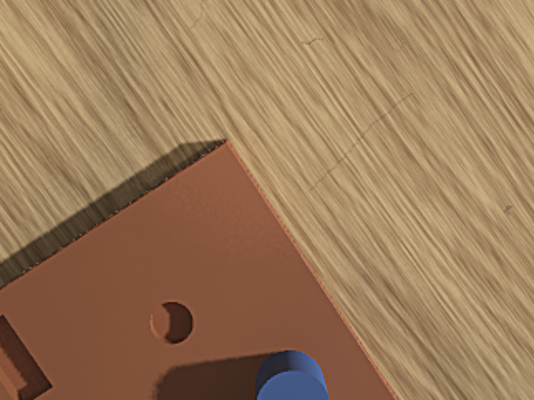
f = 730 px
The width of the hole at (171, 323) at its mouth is 1.3 cm.
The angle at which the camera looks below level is 82 degrees.
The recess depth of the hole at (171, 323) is 0.4 cm.
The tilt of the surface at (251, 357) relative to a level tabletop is 1 degree.
